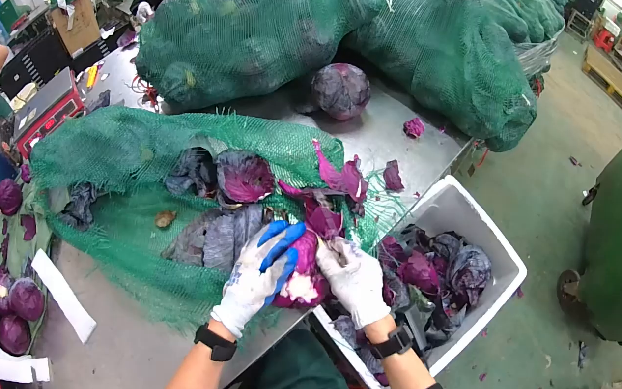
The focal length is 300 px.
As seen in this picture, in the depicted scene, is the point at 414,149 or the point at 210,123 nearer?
the point at 210,123

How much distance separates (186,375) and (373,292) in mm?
272

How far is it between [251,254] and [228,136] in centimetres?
26.4

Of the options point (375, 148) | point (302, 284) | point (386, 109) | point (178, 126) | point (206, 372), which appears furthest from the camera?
point (386, 109)

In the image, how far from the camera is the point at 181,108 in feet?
2.327

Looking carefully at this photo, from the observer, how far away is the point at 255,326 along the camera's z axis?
47.8 centimetres

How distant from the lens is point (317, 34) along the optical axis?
0.600 meters

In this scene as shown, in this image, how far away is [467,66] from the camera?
0.590 m

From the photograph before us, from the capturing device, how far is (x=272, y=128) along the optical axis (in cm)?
58.3

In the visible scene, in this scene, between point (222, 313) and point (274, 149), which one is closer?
point (222, 313)

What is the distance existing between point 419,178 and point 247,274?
16.82 inches

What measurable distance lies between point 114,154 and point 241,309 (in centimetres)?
42.4

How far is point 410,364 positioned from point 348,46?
29.62 inches

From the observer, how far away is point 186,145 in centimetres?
53.5

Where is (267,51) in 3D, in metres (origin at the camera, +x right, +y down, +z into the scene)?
(-0.096, -0.308, 0.593)

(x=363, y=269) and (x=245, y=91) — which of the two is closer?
(x=363, y=269)

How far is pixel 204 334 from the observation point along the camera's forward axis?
0.356m

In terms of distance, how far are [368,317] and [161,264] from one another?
1.175ft

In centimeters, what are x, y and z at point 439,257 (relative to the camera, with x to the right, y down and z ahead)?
(40.9, 19.6, 88.6)

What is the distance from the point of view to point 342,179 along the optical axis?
59.4 centimetres

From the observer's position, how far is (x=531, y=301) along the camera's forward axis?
127.6 cm

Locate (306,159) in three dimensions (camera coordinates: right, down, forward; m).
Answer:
(-0.009, -0.069, 0.596)

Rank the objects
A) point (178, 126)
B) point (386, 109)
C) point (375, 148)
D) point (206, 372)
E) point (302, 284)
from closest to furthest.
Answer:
point (206, 372)
point (302, 284)
point (178, 126)
point (375, 148)
point (386, 109)
